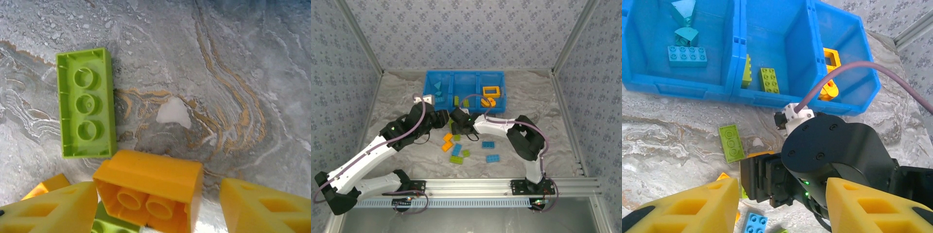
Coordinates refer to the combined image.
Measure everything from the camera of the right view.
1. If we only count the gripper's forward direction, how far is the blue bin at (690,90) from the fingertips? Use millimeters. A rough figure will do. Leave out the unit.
218
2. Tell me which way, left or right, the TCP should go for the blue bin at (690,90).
left
